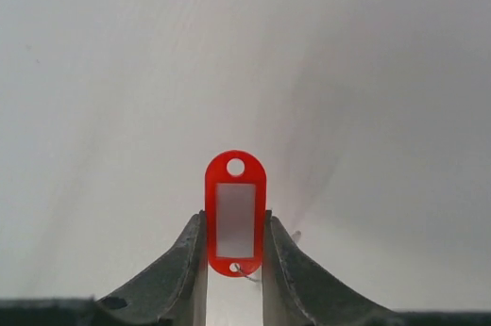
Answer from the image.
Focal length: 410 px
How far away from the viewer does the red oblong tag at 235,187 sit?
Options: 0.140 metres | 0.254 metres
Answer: 0.140 metres
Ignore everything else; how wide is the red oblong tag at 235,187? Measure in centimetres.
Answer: 2.0 centimetres
